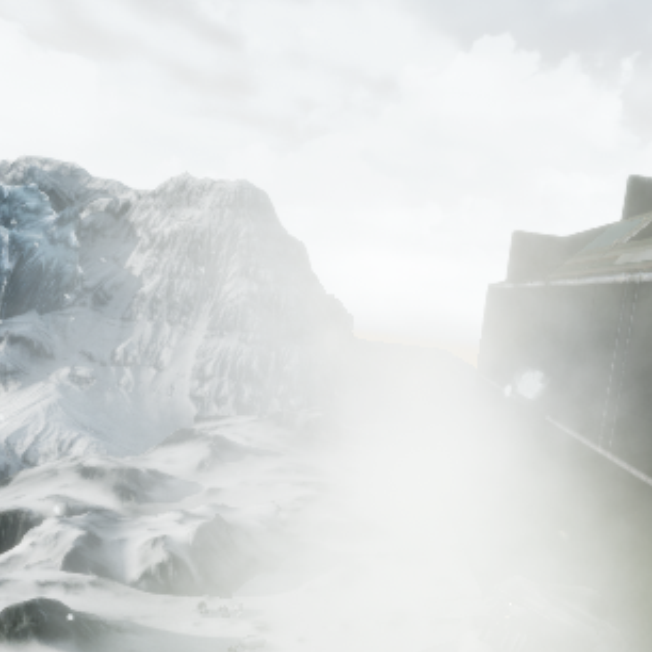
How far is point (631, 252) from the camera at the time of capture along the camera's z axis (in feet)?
21.6

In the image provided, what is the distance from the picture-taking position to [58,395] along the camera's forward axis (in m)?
12.6

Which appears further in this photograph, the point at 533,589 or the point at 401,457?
the point at 401,457

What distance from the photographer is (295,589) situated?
584 centimetres

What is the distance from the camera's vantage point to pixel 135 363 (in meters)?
14.0

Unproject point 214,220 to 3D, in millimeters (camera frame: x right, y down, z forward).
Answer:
(-2371, -2239, 16248)

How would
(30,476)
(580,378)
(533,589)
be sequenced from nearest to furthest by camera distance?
(533,589), (580,378), (30,476)

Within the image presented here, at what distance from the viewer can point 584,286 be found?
248 inches

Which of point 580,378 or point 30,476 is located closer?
point 580,378

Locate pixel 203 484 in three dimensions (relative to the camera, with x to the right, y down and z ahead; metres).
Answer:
(-1.48, 2.02, 8.62)

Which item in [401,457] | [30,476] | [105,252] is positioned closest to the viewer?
[30,476]

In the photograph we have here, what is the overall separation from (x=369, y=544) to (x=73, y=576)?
2730 millimetres

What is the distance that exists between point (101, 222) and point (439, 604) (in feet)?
50.1

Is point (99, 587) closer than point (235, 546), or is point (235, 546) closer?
point (99, 587)

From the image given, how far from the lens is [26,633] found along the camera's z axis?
14.5 feet

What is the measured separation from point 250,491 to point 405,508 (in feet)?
6.28

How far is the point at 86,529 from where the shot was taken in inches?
241

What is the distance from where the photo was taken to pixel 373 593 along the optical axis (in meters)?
5.71

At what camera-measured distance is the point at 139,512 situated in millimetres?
7690

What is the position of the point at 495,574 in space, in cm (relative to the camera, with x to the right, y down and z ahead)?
(151, 222, 570)

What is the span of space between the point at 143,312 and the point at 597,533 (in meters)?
11.5

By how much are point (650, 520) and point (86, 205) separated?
1779cm

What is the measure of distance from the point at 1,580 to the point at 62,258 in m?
11.4
